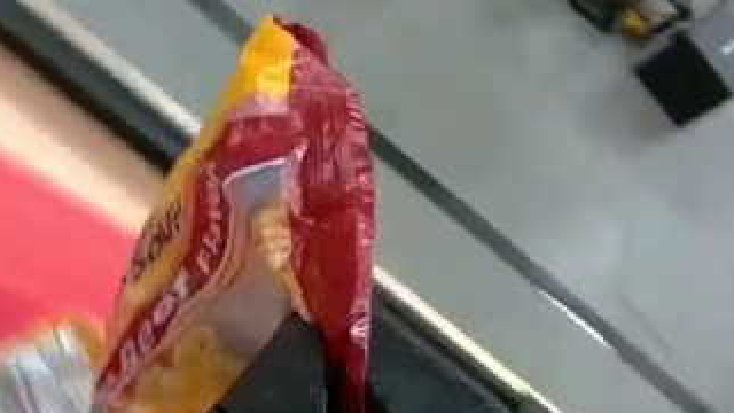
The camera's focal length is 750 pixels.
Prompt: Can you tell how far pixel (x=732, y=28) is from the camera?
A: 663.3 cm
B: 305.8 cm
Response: B

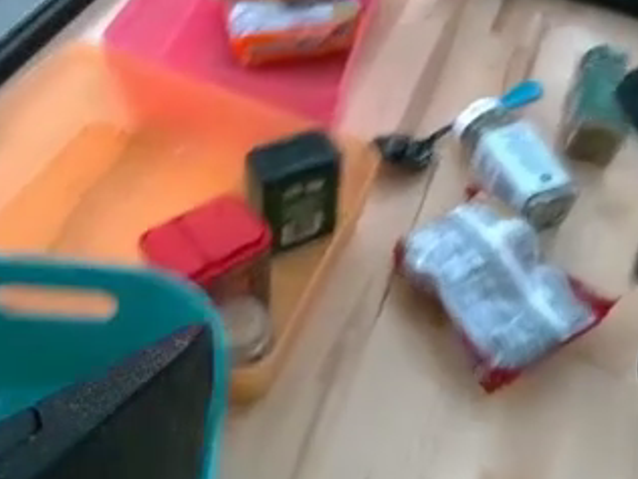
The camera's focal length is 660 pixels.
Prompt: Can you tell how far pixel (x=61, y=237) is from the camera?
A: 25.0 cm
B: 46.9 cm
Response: B

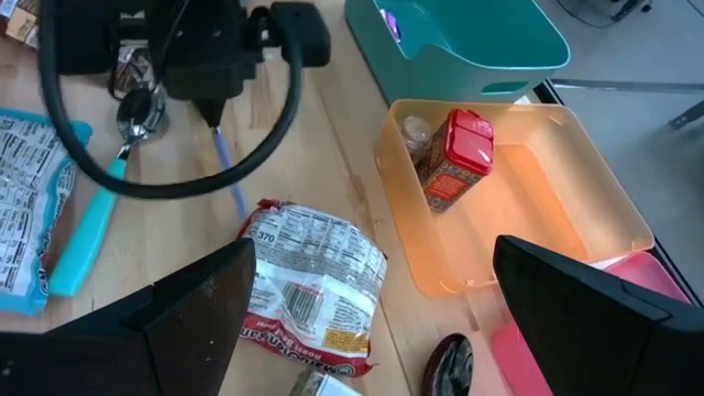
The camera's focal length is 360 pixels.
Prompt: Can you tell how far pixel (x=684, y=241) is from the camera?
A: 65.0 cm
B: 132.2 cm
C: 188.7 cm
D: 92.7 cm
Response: C

